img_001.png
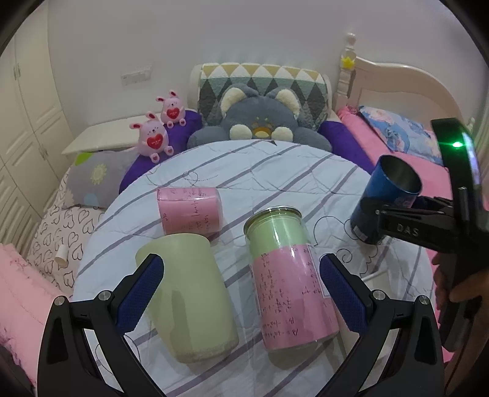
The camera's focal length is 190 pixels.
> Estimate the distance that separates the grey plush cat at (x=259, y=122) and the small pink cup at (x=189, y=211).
Approx. 67 centimetres.
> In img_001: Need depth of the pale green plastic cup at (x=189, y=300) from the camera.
Approx. 12 centimetres.
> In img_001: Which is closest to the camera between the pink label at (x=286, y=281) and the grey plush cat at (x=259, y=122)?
The pink label.
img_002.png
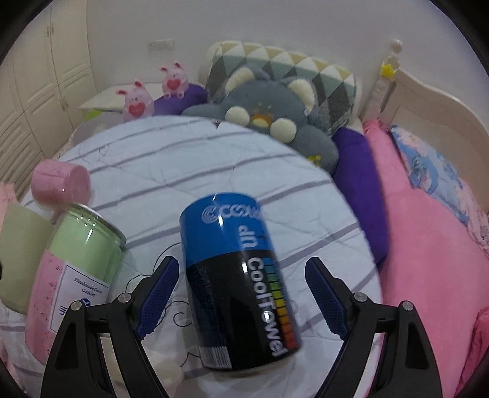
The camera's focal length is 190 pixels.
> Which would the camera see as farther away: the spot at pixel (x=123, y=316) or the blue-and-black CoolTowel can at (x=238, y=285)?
The blue-and-black CoolTowel can at (x=238, y=285).
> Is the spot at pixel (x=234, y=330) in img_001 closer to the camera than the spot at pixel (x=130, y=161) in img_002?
Yep.
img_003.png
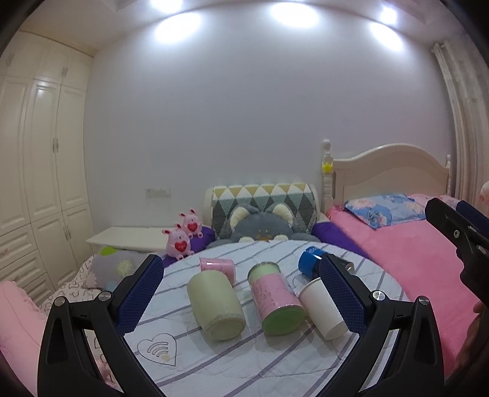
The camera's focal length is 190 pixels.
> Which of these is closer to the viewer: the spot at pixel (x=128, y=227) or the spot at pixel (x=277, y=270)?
The spot at pixel (x=277, y=270).
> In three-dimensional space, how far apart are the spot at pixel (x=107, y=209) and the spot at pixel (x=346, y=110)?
Approx. 225 centimetres.
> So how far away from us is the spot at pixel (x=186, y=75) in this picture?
Approx. 119 centimetres.
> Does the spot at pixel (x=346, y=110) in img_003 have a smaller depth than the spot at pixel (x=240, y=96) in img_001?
Nope.
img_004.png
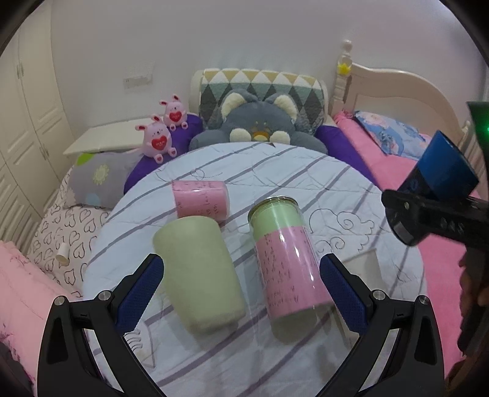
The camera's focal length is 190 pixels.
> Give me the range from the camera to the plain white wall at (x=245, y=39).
Approx. 76 centimetres.
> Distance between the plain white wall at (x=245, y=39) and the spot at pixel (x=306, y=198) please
Approx. 100 centimetres.
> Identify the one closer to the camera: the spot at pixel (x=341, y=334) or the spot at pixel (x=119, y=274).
The spot at pixel (x=341, y=334).
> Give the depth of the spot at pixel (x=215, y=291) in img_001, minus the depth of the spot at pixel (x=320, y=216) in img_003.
-105 centimetres.
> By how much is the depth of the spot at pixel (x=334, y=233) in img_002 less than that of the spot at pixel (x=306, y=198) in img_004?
12 centimetres.
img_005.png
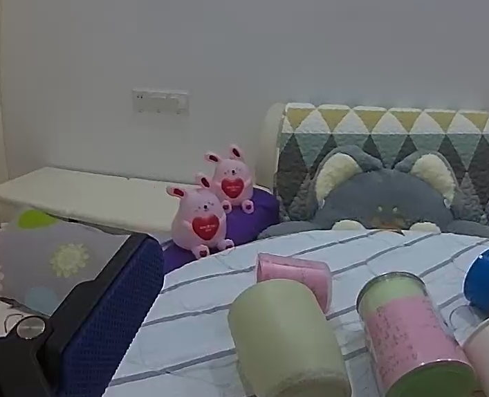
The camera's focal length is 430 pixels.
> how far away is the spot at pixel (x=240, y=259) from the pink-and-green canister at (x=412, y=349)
Approx. 29 centimetres.
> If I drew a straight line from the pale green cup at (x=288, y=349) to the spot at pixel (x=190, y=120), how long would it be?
Approx. 130 centimetres.
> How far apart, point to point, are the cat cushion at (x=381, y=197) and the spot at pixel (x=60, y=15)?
Approx. 145 centimetres.
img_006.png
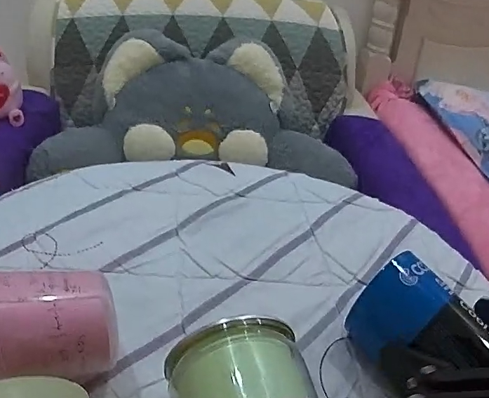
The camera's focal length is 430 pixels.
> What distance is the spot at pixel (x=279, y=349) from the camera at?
Approx. 18 centimetres.
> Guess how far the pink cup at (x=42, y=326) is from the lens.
Approx. 17 centimetres.
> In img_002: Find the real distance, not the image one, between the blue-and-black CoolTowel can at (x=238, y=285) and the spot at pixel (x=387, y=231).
Approx. 50 centimetres.
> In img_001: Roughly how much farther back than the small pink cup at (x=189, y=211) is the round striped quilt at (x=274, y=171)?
Approx. 12 centimetres.
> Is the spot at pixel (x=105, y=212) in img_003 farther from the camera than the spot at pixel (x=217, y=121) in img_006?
Yep.
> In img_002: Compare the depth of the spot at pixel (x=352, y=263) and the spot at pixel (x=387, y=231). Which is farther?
The spot at pixel (x=387, y=231).
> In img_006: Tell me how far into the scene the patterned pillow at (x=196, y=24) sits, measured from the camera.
Approx. 90 centimetres.
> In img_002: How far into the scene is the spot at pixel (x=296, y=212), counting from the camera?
Approx. 19 centimetres.
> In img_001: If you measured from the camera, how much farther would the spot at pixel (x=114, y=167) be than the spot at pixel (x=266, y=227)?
Approx. 60 centimetres.
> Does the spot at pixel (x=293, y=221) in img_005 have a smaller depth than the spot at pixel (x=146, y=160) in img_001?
Nope.
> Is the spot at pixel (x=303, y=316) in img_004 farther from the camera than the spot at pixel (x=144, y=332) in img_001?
Yep.
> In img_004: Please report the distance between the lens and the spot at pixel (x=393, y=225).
Approx. 15 centimetres.
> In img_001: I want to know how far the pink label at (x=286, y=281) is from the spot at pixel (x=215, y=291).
Approx. 6 centimetres.
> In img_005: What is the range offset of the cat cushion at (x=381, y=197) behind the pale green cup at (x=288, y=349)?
Approx. 73 centimetres.
